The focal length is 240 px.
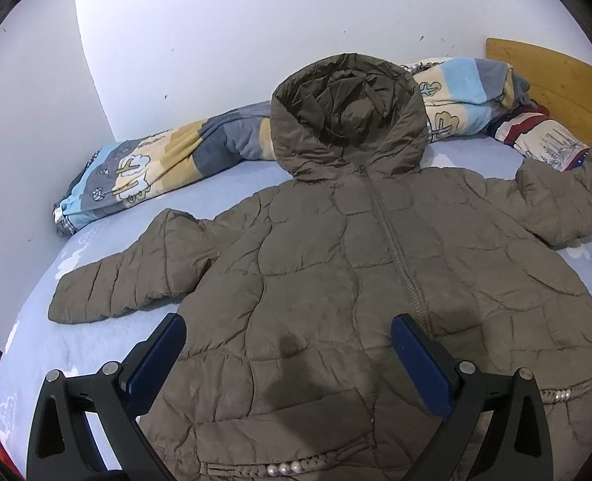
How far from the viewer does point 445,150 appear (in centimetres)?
49.3

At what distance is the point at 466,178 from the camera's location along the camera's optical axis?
1.057ft

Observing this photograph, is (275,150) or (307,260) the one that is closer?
(307,260)

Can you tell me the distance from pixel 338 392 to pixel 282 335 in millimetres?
67

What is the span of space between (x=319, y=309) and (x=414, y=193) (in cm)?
24.0

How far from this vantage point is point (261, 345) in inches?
7.32

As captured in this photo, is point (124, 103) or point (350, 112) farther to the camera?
point (124, 103)

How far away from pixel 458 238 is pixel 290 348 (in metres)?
0.223

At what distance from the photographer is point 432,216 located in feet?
0.903

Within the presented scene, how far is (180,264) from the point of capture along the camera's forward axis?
0.888 feet

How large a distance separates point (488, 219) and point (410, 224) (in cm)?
12.0

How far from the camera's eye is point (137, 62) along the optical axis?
655 mm

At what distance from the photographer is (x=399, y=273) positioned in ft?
0.743

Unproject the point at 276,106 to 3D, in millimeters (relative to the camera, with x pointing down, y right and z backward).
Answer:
(-230, -32, -370)

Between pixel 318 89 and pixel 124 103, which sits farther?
pixel 124 103

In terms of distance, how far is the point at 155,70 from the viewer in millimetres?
705

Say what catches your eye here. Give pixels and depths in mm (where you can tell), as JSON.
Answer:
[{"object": "jacket", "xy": [330, 277], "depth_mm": 238}, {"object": "bed", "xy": [74, 336]}, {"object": "flat sleeve", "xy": [133, 273], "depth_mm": 306}]

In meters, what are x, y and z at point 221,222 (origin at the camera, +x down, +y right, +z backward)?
(-0.029, -0.117, -0.367)
